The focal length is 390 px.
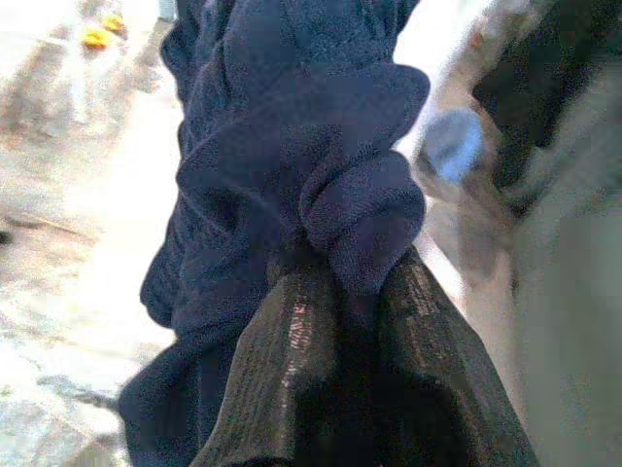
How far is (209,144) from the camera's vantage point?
0.365 feet

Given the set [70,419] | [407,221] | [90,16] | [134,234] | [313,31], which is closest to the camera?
[407,221]

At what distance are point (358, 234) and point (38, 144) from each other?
1134 millimetres

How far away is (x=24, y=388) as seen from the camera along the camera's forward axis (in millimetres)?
691

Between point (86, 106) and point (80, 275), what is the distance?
50.6 centimetres

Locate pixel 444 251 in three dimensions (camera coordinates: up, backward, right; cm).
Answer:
(-5.5, -100.1, 33.9)

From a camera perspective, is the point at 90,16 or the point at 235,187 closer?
the point at 235,187

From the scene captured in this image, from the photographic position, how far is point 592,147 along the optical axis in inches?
31.26

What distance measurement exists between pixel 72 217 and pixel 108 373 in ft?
1.186

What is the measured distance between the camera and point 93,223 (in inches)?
34.38

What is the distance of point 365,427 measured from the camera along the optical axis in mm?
66

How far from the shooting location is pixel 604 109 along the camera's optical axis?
79.5 cm

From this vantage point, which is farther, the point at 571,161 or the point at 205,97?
the point at 571,161

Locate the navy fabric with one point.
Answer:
[292,185]

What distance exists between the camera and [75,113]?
3.385ft

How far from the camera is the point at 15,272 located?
0.795 meters

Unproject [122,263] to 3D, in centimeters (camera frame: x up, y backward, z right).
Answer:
(-7.1, -83.6, -39.6)

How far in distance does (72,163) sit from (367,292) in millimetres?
1066
